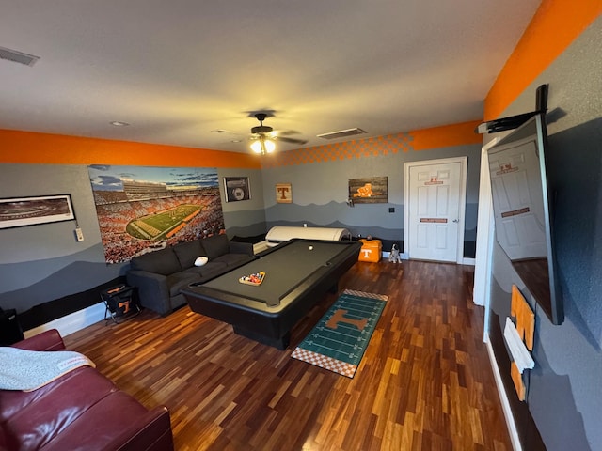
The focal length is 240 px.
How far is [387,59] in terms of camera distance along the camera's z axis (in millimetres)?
1741

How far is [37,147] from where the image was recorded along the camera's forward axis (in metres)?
2.93

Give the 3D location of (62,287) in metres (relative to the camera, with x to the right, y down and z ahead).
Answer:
(-3.11, 0.82, 3.16)

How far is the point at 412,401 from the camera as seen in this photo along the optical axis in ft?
6.22

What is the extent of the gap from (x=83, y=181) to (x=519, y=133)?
4.55 m

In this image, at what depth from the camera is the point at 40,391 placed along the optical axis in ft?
5.44

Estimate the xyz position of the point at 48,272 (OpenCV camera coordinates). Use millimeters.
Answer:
(-3181, 598, 3055)

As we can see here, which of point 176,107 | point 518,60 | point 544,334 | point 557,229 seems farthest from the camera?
point 176,107

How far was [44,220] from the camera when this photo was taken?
3.00 meters

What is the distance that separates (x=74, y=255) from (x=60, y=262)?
0.16 m

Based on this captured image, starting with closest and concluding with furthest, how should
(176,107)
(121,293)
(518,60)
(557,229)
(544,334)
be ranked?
(557,229) → (544,334) → (518,60) → (176,107) → (121,293)

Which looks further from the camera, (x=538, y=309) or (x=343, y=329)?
(x=343, y=329)

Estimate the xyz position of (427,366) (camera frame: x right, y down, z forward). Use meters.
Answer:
(1.16, 1.29, 2.22)

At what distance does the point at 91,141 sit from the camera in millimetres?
3395

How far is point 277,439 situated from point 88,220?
143 inches

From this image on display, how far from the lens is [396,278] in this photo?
13.8ft

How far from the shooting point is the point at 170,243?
437 centimetres

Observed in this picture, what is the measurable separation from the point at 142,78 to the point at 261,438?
8.96ft

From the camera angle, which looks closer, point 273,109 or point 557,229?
point 557,229

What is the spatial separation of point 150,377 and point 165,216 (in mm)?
2722

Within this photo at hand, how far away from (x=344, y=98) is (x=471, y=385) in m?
2.83

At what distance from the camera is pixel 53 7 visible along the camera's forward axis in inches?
41.6

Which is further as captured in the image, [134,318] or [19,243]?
[134,318]
